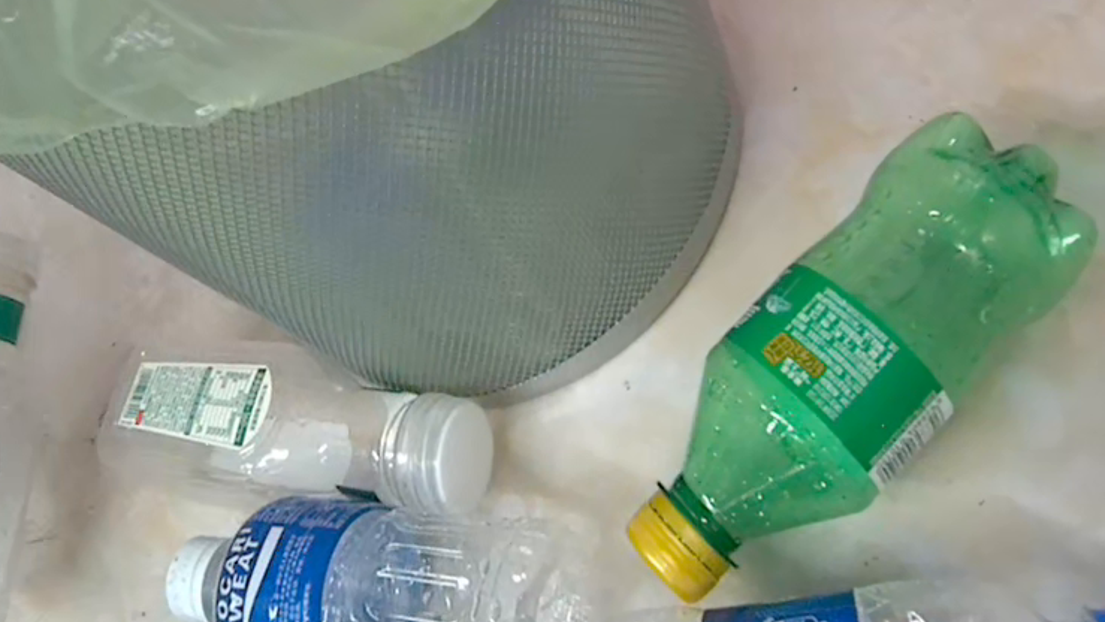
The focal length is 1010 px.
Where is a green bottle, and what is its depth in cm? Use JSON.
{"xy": [838, 374], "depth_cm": 28.2}
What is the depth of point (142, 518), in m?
0.46
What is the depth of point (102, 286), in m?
0.56
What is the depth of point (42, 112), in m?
0.21
